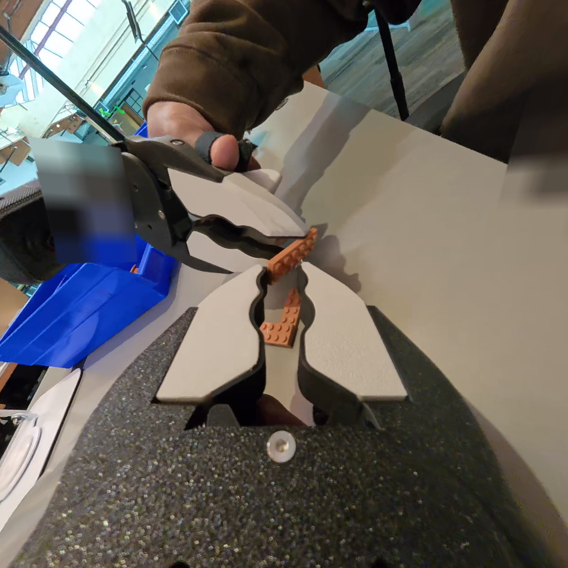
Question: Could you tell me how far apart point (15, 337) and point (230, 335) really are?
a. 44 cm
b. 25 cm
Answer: a.

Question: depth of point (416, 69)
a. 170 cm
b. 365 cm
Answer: a.

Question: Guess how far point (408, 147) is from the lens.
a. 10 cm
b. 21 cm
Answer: b.

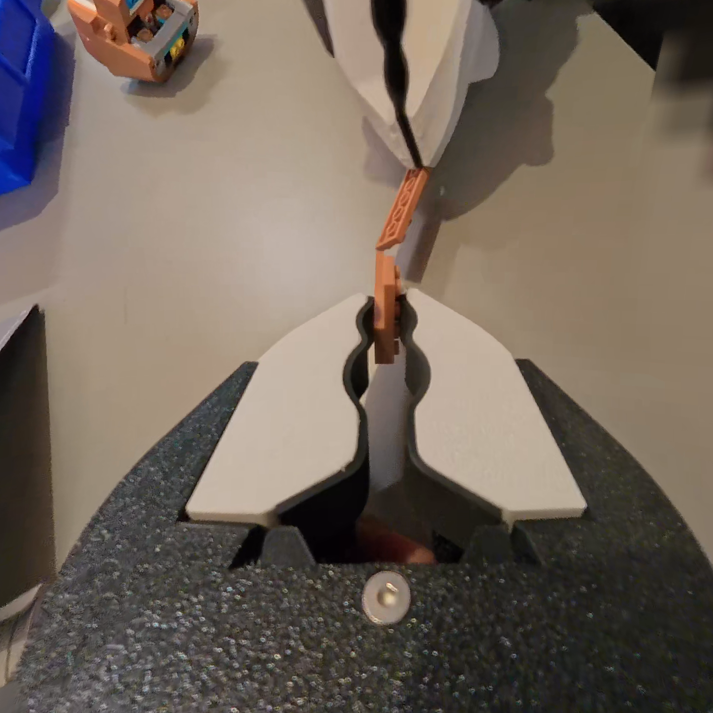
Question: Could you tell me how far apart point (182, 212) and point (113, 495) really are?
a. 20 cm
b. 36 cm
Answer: a.

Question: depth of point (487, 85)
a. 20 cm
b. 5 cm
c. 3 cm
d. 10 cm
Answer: a.

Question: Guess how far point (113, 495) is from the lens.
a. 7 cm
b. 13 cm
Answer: a.

